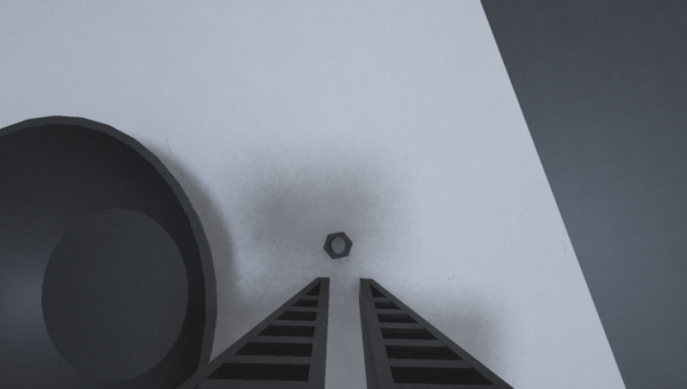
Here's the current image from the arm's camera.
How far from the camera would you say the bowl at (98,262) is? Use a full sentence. In camera coordinates, the bowl at (98,262) has a depth of 18.3 centimetres.
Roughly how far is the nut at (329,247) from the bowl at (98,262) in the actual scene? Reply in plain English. Straight-line distance, the nut at (329,247) to the bowl at (98,262): 10.4 centimetres.
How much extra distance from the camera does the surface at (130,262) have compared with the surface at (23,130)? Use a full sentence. The additional distance from the camera to the surface at (130,262), beyond the surface at (23,130), is 2.4 centimetres.
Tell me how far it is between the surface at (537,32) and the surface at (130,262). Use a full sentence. The 3D distance between the surface at (537,32) and the surface at (130,262) comes to 18.8 centimetres.
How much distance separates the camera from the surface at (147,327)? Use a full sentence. Seen from the camera, the surface at (147,327) lies at a depth of 17.5 centimetres.
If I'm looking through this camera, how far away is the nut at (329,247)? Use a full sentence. In camera coordinates, the nut at (329,247) has a depth of 16.2 centimetres.
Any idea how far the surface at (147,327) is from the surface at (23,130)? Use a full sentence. The 3D distance between the surface at (147,327) and the surface at (23,130) comes to 8.9 centimetres.
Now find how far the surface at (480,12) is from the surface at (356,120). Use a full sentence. The straight-line distance between the surface at (356,120) and the surface at (480,12) is 6.3 centimetres.
